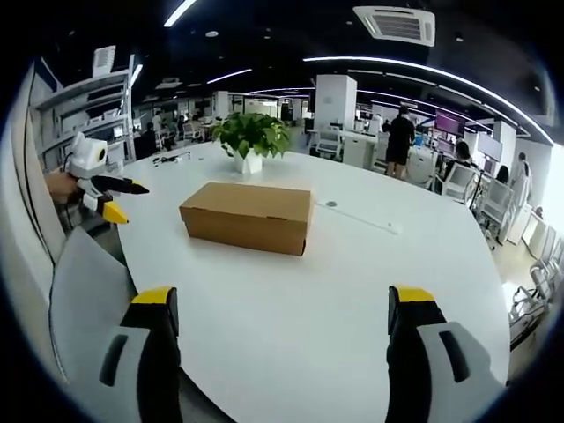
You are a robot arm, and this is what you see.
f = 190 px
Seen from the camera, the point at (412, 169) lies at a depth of 93.3 in.
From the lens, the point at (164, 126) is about 198.9 in away.
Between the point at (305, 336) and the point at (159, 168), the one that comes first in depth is the point at (305, 336).
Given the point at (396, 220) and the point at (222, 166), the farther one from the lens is the point at (222, 166).
